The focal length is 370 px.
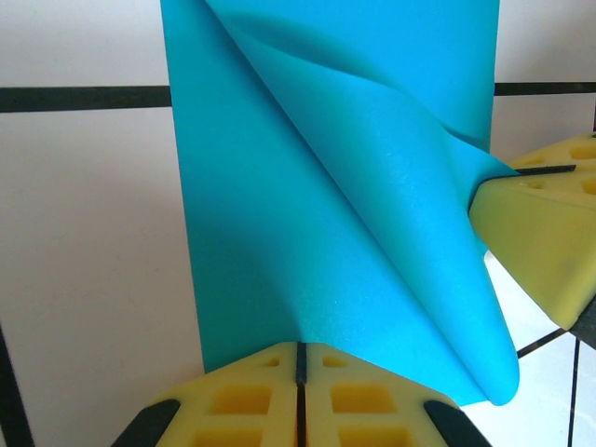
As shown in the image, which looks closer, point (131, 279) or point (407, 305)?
point (131, 279)

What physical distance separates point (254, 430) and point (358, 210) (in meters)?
0.057

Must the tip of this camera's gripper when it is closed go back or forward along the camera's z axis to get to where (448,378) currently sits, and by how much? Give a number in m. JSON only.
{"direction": "forward", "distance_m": 0.030}

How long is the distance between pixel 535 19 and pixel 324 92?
3.60 inches

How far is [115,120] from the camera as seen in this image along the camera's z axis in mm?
68

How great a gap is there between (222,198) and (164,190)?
0.48 inches

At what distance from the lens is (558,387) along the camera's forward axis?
164mm

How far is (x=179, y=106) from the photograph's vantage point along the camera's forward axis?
0.073 metres

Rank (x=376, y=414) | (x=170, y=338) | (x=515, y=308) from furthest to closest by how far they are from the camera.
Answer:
(x=515, y=308), (x=170, y=338), (x=376, y=414)

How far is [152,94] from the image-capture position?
0.231 feet

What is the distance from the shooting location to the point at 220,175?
0.079 metres

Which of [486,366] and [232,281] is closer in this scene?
[232,281]

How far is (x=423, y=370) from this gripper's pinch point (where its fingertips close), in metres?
0.048

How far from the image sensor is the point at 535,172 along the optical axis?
0.333ft

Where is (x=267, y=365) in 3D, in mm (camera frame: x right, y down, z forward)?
(-6, 30, 79)

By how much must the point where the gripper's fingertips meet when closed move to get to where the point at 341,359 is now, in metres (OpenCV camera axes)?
(0.008, -0.005, -0.014)

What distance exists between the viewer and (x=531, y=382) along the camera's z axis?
5.99 inches

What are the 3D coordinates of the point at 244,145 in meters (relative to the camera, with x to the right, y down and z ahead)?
(-0.011, -0.017, 0.081)

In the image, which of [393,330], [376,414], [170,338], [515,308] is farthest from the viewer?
[515,308]

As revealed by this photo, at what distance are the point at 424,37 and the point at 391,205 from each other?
0.048m

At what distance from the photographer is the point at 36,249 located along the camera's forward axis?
0.066 metres

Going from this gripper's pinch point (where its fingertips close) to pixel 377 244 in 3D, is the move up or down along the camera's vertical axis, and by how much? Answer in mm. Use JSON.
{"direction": "up", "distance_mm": 29}

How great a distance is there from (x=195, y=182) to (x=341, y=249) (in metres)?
0.041

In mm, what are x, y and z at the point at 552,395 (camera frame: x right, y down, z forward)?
(114, 76, 163)

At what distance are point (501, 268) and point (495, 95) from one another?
0.060 meters

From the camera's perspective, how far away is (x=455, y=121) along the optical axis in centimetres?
10.8

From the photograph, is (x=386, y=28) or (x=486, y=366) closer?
(x=386, y=28)
